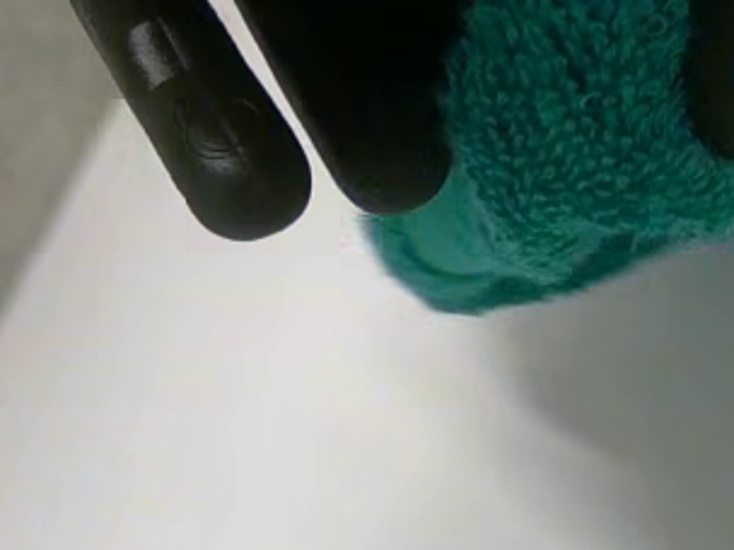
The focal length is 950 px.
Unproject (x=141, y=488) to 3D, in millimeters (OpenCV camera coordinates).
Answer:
(-100, 96, 452)

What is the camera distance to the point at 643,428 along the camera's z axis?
255mm

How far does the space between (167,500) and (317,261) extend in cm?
12.1

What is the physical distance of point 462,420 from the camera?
31.0cm

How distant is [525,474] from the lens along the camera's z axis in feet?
0.919

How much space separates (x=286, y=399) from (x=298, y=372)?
12mm

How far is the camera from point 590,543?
25.2 cm

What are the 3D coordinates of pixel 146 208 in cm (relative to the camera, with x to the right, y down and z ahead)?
(-13.2, -4.1, 59.5)

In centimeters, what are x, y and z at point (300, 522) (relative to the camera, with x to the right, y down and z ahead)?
(-2.3, 8.9, 35.2)

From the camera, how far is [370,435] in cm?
34.3

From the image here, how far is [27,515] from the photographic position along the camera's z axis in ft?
1.742

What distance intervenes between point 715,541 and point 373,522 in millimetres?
128

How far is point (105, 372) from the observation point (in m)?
0.537

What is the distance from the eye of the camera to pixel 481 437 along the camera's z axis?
30.0cm

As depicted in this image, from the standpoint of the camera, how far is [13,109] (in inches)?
27.02
